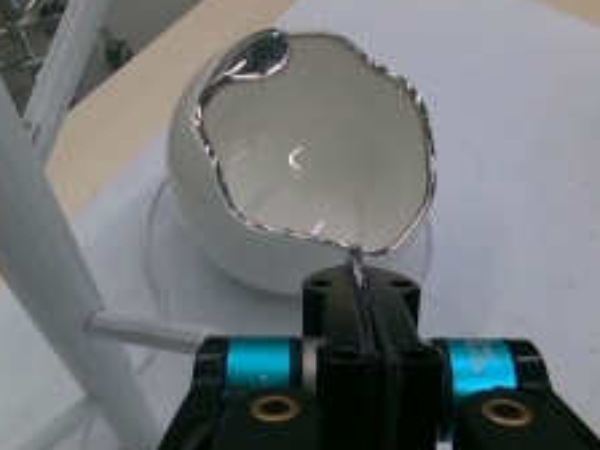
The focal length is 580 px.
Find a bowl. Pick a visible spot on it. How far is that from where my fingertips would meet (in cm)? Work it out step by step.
Where the fingertips would meet: pixel (349, 328), depth ~ 11.4 cm
Bowl: pixel (269, 255), depth ~ 25.6 cm
Ahead = object depth - fingertip depth = 25.6 - 11.4 = 14.2 cm
Right of the fingertips ~ -2.3 cm
Down from the fingertips ~ -2.2 cm
Total distance = sqrt(ahead**2 + right**2 + down**2) = sqrt(14.2**2 + (-2.3)**2 + (-2.2)**2) = 14.6 cm
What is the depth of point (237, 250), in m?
0.26
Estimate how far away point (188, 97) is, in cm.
25.6
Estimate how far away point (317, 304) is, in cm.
11.5
